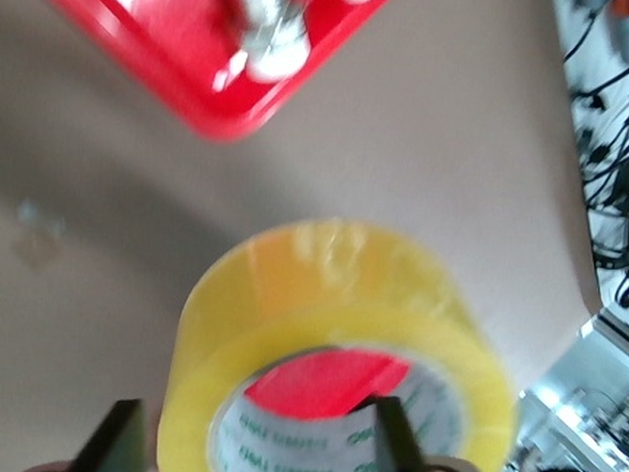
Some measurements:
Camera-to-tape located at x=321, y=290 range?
That's 16.4 centimeters.
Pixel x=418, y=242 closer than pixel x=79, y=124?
Nope.
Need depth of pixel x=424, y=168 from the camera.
It's roughly 55.5 centimeters from the lens.
